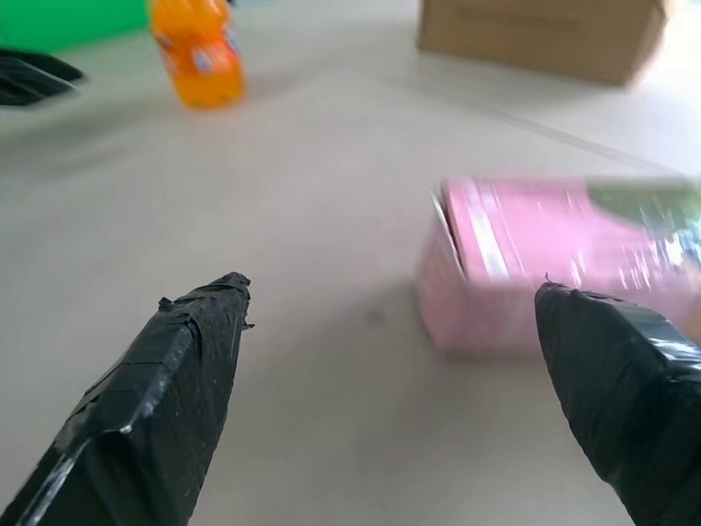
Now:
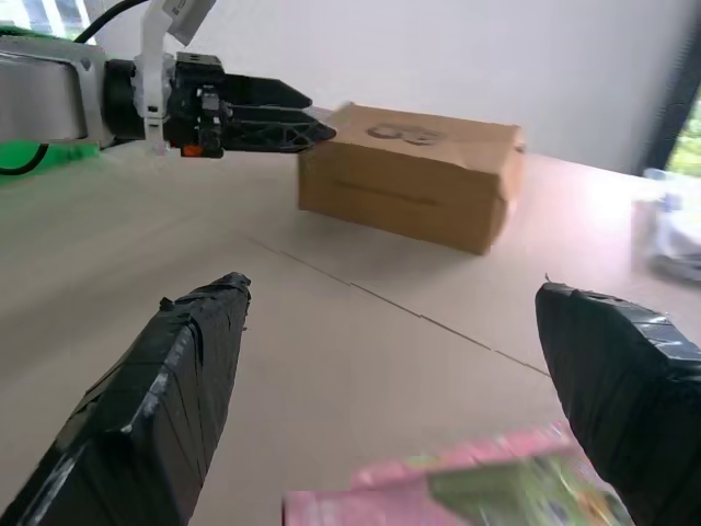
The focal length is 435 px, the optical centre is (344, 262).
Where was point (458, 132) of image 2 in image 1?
out of view
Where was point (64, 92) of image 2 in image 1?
out of view
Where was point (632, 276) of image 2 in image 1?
out of view
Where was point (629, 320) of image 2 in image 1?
on the gripper
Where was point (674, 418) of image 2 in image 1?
on the gripper
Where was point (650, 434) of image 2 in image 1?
on the gripper
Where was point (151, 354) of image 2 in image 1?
on the gripper
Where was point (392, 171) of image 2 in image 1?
out of view
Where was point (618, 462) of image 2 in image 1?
on the gripper
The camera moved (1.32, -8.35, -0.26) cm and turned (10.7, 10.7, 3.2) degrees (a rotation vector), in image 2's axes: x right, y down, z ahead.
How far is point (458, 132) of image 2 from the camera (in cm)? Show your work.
In image 1: out of view, so can't triangulate
Depth by eye ≈ 43.0 cm
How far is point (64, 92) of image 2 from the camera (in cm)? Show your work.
In image 1: out of view, so can't triangulate
Depth by eye ≈ 24.7 cm
